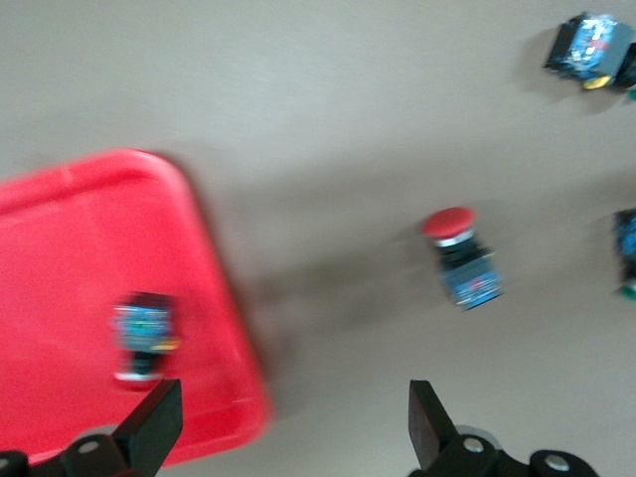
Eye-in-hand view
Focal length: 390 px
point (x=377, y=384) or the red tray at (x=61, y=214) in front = the red tray at (x=61, y=214)
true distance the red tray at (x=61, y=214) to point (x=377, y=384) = 307 mm
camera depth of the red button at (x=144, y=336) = 304 mm
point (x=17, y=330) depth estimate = 328 mm
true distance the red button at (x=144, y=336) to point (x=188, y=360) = 53 mm
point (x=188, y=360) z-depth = 342 mm
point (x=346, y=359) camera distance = 351 mm
